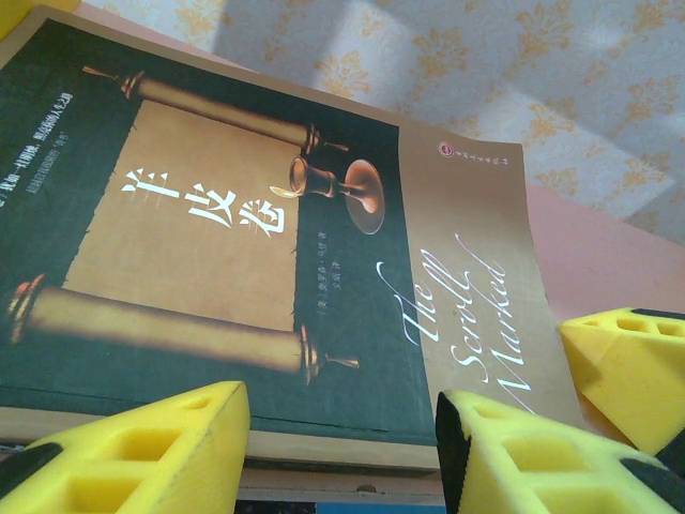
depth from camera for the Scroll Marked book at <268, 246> 13.3 cm or so.
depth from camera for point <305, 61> 40.4 cm or so.
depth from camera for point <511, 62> 39.6 cm or so.
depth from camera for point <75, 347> 9.4 cm or so.
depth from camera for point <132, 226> 11.8 cm or so.
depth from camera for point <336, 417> 11.1 cm or so.
